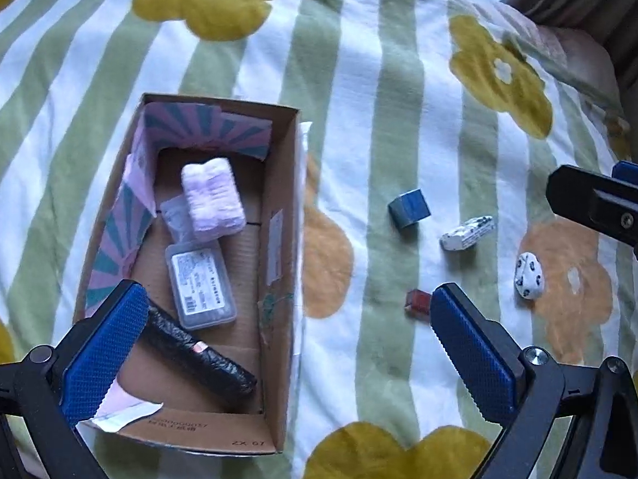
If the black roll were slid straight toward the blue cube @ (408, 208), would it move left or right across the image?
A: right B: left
A: right

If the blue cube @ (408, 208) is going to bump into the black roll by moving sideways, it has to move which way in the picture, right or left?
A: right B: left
B: left

